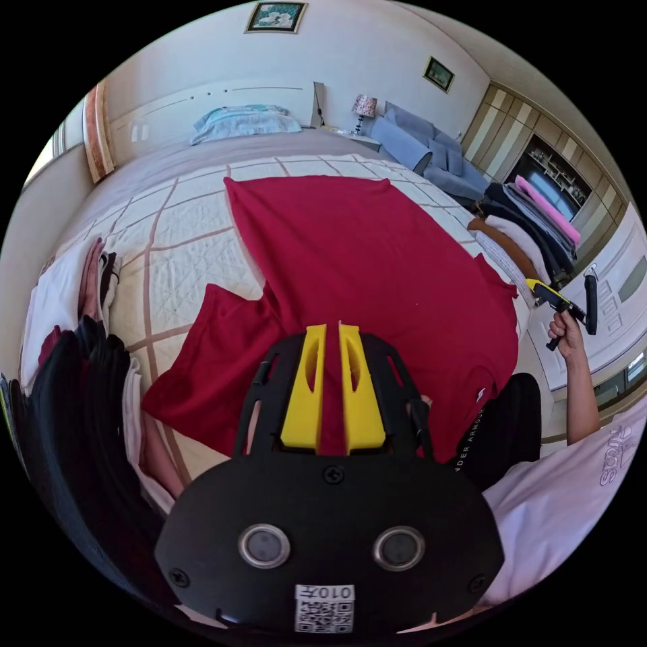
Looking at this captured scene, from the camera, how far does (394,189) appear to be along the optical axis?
49.9cm

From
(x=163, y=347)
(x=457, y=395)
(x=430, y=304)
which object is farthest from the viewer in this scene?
(x=430, y=304)

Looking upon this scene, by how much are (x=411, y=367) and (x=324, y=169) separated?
647mm

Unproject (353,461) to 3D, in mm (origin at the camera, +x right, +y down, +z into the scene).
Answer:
(8, 40, 50)

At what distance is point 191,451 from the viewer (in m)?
0.141

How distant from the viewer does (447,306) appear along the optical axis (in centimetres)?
28.9

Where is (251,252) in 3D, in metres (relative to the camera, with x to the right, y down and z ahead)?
(-0.116, -0.120, 0.267)

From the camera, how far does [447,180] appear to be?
4.564 ft

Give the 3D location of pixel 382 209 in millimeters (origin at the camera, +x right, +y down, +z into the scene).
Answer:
(138, -296, 402)

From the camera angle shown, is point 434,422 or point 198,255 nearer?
point 434,422

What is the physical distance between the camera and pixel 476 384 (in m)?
0.242

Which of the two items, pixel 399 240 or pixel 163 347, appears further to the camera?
pixel 399 240

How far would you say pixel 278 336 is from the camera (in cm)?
20.3

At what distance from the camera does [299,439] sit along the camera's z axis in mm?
62

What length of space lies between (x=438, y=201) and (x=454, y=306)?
1.869 ft

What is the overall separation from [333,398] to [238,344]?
0.119 m

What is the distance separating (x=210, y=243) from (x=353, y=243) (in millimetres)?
248

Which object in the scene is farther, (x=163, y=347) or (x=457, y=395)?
(x=457, y=395)

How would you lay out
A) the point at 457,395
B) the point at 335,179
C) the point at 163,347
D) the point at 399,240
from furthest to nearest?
the point at 335,179, the point at 399,240, the point at 457,395, the point at 163,347

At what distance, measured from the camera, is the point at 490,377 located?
0.260m

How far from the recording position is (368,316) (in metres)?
0.245

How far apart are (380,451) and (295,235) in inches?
12.69

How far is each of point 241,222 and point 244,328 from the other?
22.3 centimetres
